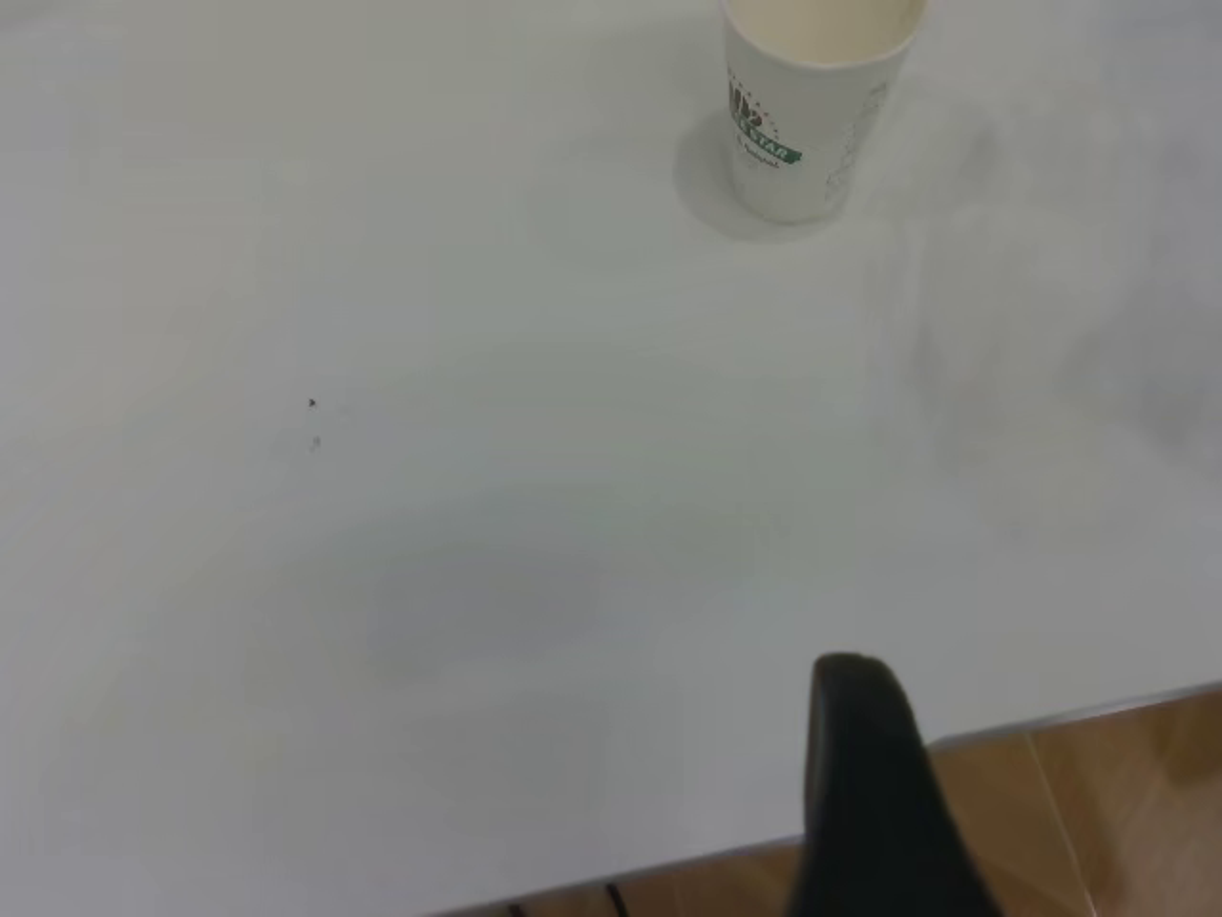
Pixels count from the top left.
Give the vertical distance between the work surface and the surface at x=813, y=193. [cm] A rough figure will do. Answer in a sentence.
Measured up from the work surface, the surface at x=813, y=193 is at 3 cm.
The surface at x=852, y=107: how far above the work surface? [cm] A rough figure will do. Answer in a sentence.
Measured up from the work surface, the surface at x=852, y=107 is at 11 cm.
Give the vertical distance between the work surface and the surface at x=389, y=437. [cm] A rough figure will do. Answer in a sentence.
Relative to the work surface, the height of the surface at x=389, y=437 is 0 cm.
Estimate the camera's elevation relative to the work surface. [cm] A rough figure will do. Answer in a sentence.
The camera is 48 cm above the work surface.
